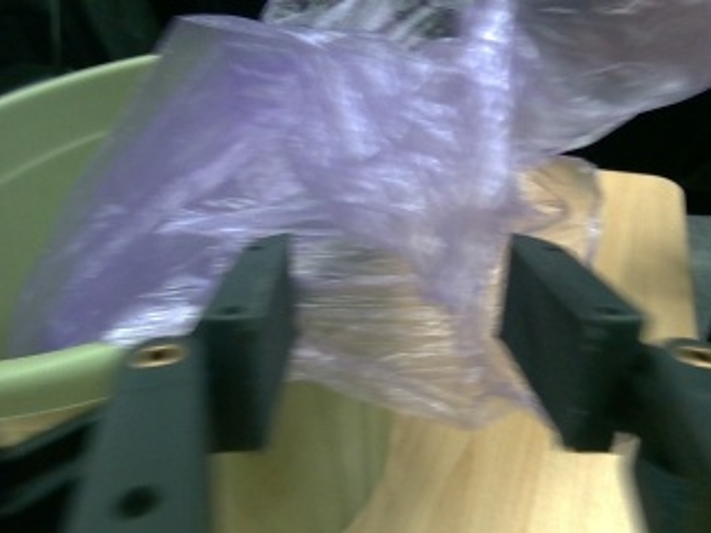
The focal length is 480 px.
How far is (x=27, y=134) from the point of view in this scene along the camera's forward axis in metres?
0.236

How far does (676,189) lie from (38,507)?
51.8 centimetres

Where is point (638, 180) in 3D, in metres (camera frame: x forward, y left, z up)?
(0.458, -0.272, 0.082)

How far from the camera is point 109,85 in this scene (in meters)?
0.253

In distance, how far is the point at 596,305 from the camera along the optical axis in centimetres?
7.6

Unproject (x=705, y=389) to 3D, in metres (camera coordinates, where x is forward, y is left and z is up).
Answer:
(0.062, -0.046, -0.016)

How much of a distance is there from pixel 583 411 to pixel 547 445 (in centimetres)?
22.5

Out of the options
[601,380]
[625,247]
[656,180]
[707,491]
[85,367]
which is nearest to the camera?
[707,491]

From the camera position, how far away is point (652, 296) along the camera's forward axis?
0.349 metres

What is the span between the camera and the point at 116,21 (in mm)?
1278

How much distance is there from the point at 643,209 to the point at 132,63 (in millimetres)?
415

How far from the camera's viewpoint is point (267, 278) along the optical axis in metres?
0.089

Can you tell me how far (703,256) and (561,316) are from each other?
4.868 feet

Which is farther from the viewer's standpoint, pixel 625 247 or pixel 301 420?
pixel 625 247

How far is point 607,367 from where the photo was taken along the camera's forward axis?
0.074 m

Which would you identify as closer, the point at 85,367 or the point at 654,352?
the point at 654,352

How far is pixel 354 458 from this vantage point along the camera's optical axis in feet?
0.721
